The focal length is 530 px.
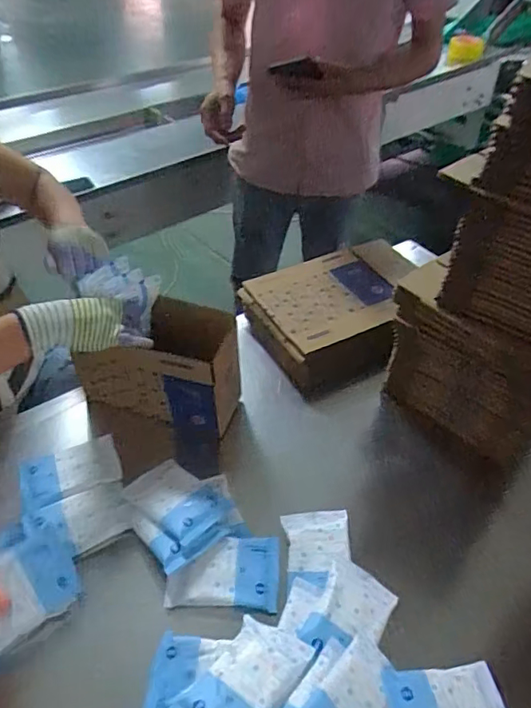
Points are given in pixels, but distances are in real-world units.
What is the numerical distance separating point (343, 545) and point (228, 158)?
99.0 cm

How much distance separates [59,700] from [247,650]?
0.917 ft

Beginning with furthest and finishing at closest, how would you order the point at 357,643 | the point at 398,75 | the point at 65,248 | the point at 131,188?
the point at 131,188 > the point at 398,75 > the point at 65,248 > the point at 357,643

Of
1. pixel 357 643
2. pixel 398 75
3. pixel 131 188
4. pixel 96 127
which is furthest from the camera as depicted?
pixel 96 127

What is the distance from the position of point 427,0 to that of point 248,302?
59.3 cm

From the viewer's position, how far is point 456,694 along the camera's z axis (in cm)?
55.4

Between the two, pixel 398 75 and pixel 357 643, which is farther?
pixel 398 75

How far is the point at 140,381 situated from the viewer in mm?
766

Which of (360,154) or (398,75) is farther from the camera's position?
(360,154)

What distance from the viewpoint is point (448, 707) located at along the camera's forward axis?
0.545m

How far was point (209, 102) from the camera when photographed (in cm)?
101.2

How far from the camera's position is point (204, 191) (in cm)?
128.7

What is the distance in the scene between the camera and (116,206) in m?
1.271

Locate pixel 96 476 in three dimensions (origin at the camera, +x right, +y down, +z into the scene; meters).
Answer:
(-0.236, 0.171, 0.732)

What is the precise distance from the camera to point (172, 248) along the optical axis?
6.241 ft

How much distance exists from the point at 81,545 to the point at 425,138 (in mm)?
2039

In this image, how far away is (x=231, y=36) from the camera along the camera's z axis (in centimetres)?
109.3

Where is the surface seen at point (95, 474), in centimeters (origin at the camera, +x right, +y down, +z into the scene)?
(-23.8, 16.8, 73.5)

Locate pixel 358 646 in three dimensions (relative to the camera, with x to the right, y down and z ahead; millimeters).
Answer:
(100, 311, 561)

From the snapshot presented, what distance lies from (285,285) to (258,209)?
703 mm

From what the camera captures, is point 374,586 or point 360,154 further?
point 360,154

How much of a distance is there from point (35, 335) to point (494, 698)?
2.179 ft

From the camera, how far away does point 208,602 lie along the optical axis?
2.043 ft
